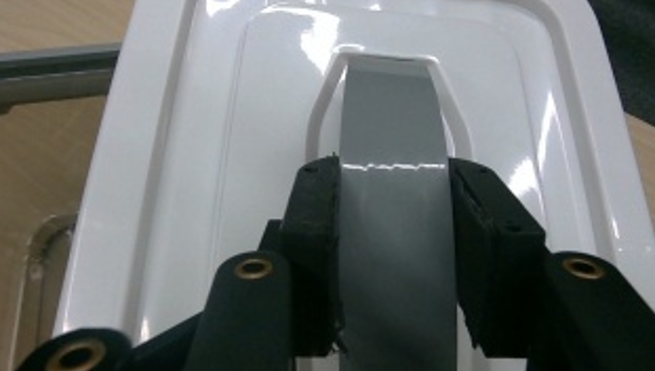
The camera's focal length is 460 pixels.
Depth to the spot at [542, 268], please.
A) 4cm
B) 7cm
-> B) 7cm
Does the spot at [1, 369] lie farther from the camera than the spot at [182, 247]?
A) No
B) Yes
-> B) Yes
Compute the norm of the vector from the spot at [542, 268] to the spot at [1, 369].
A) 34cm
B) 66cm
-> A) 34cm
